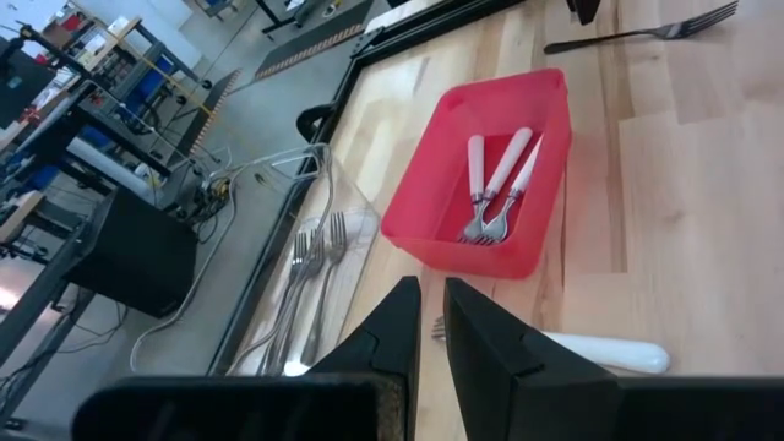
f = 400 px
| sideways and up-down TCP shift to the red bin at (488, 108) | right by 84 mm, up by 28 mm |
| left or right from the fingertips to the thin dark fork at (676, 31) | right |
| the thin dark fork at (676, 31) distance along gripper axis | 321 mm |
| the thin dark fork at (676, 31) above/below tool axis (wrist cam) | up by 101 mm |
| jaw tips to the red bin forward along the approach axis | 327 mm |
